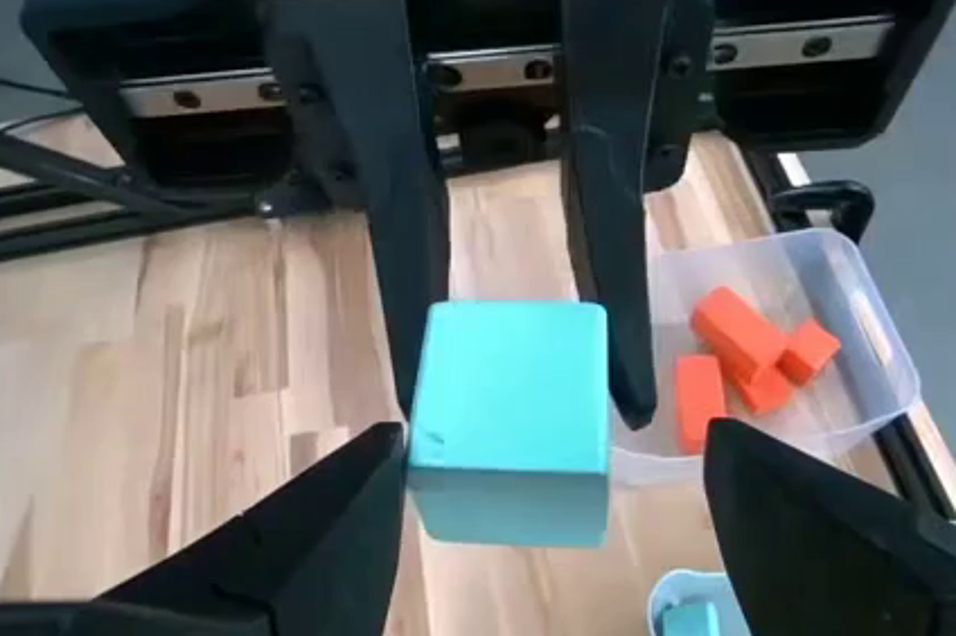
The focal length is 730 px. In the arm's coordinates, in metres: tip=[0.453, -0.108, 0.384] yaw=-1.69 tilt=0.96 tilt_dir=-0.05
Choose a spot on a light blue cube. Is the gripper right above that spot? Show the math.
Light blue cube: at (510, 447)
Spot straight below the gripper: (564, 449)
Error right in the picture ≈ -0.007 m
Error up in the picture ≈ 0.000 m
Picture right, in the arm's axes = (cos(yaw), sin(yaw)) = (cos(-1.69), sin(-1.69)) = (-0.119, -0.993)
Picture up, in the arm's axes = (-sin(yaw), cos(yaw)) = (0.993, -0.119)
Move = error right × picture right + error up × picture up = -0.007 × (-0.119, -0.993) + 0.000 × (0.993, -0.119) = (0.001, 0.007) m
Target = tip + move = (0.453, -0.108) + (0.001, 0.007) = (0.454, -0.101) m
Length of the move = √(0.001² + 0.007²) = 0.007 m
Lined up (within 0.02 m)? 0.007 < 0.02, so yes
